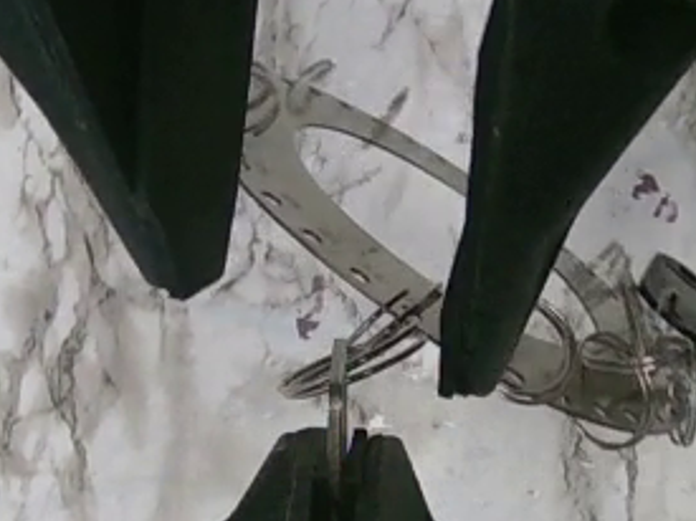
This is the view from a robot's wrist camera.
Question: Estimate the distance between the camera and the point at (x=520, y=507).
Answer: From where the picture was taken, the point at (x=520, y=507) is about 36.8 centimetres away.

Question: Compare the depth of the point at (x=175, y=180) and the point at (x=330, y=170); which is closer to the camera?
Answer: Between the point at (x=175, y=180) and the point at (x=330, y=170), the lens is nearest to the point at (x=175, y=180).

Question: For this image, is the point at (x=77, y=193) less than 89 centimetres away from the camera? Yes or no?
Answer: Yes

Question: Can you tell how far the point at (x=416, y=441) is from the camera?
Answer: The distance from the camera to the point at (x=416, y=441) is 37.6 centimetres.

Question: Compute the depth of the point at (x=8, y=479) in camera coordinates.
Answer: The point at (x=8, y=479) sits 41.4 centimetres from the camera.

